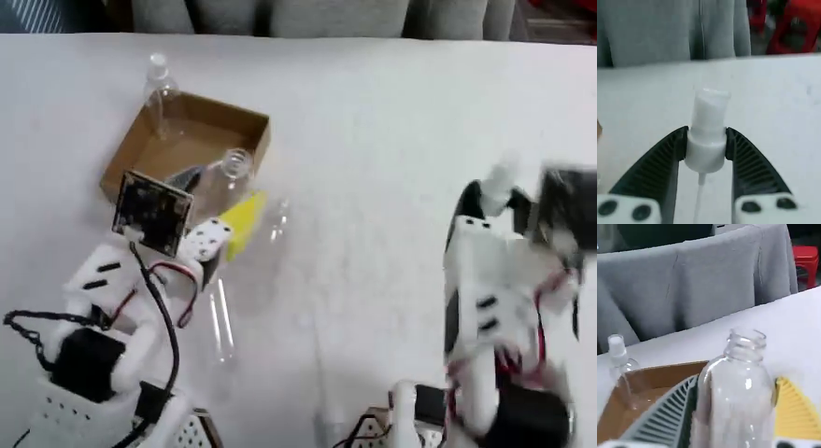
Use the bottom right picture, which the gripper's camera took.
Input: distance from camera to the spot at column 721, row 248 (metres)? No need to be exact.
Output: 0.50 metres
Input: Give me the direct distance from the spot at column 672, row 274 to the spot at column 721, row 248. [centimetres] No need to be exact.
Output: 13 centimetres
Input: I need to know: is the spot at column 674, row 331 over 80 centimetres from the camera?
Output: no
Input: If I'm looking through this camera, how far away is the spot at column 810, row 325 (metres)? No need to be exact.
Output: 0.48 metres
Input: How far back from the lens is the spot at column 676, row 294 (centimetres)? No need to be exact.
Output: 55 centimetres
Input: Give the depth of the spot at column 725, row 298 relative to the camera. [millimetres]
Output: 581 millimetres
